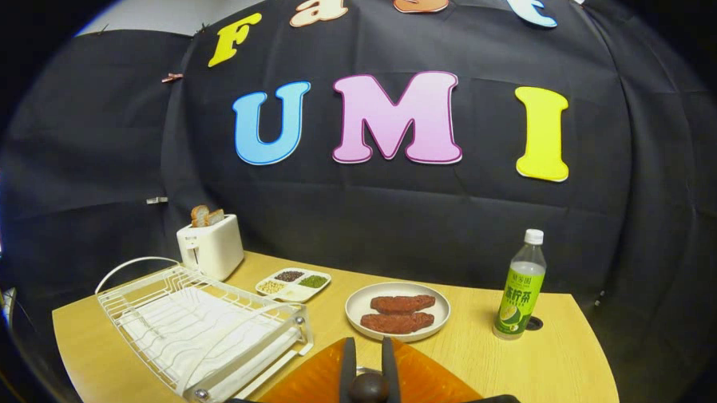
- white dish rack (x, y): x=196, y=327
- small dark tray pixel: Not visible.
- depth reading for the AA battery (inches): Not in the image.
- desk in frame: Yes.
